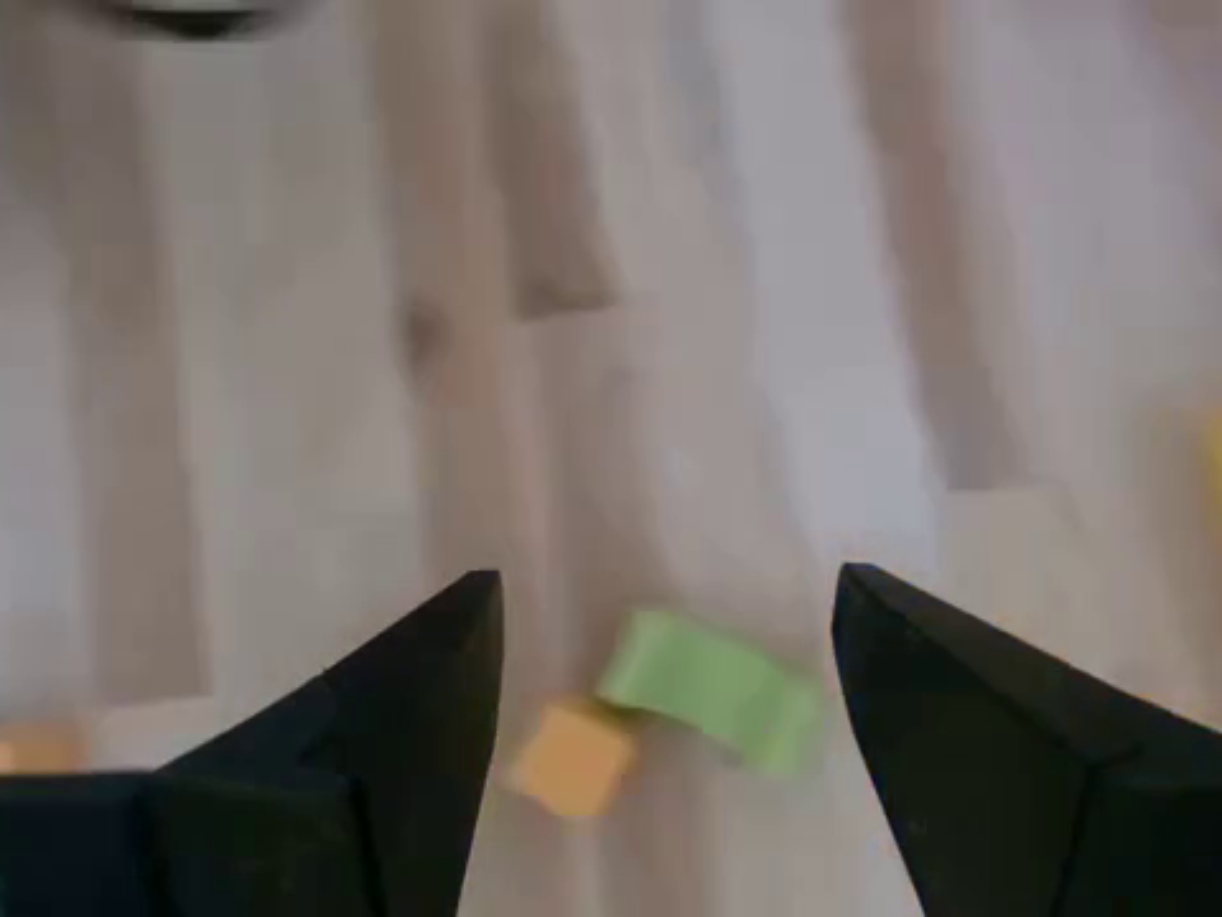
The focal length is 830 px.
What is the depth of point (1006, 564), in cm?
27.0
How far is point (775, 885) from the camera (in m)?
0.269
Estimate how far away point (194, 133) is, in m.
0.321
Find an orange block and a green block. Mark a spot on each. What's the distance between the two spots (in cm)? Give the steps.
Orange block: at (576, 755), depth: about 25.1 cm
Green block: at (691, 676), depth: about 26.7 cm
Gap across the image: about 4.2 cm
Depth gap = 26.7 - 25.1 = 1.6 cm
Straight-line distance = sqrt(gap across the image^2 + depth gap^2) = sqrt(4.2^2 + 1.6^2) = 4.5 cm
